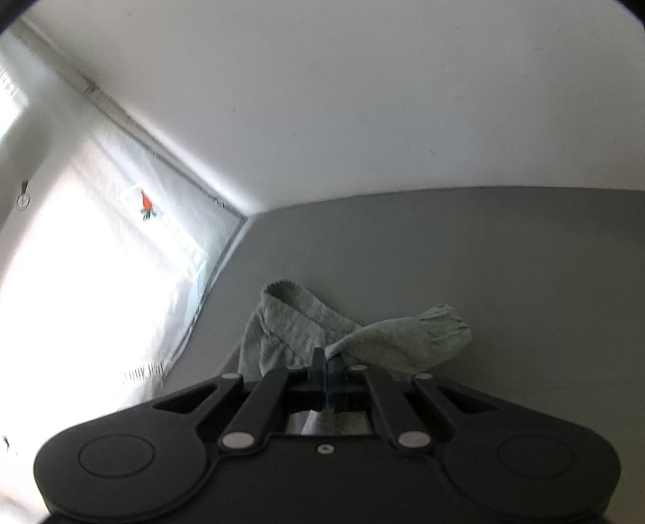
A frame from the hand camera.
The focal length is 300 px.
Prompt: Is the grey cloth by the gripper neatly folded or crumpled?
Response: The grey cloth is crumpled in a loose heap.

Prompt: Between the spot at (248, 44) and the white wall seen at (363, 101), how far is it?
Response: 142 mm

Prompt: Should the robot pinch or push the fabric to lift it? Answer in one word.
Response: Pinch

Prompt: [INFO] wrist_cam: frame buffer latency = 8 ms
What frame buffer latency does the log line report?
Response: 8 ms

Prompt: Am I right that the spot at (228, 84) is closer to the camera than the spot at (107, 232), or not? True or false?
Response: True

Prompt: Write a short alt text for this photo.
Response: A black gripper reaches a crumpled grey cloth on a grey surface, beside a bright white sheet.

